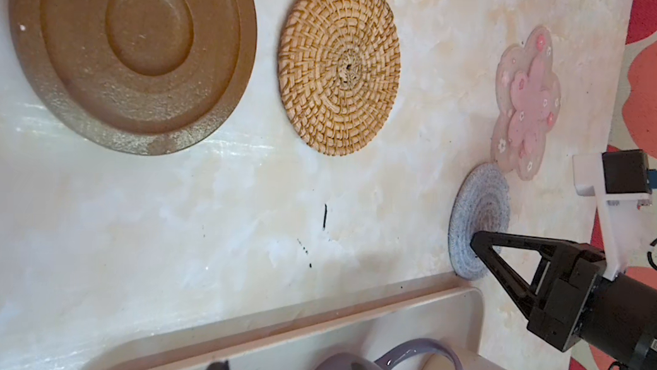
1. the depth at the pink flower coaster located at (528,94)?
Estimated at 449 millimetres.
